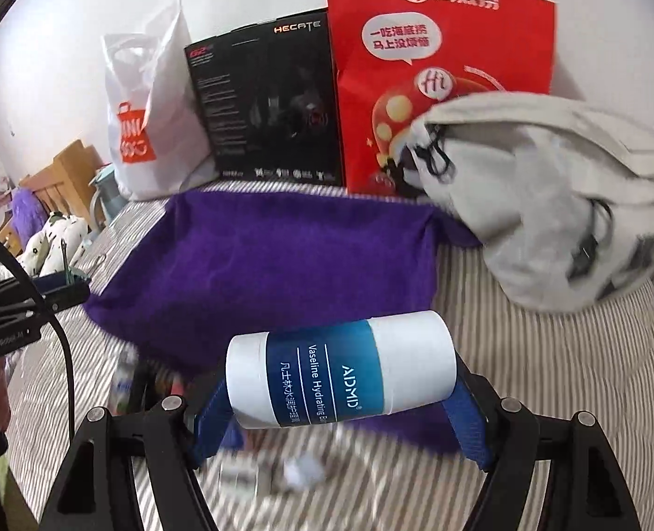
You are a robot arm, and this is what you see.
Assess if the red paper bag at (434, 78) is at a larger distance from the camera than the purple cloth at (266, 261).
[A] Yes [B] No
[B] No
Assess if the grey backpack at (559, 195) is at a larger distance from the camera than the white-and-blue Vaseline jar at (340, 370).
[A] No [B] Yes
[B] Yes
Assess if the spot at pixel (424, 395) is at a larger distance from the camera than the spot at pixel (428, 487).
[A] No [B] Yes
[A] No
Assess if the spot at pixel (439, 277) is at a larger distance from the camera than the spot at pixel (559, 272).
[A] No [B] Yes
[B] Yes
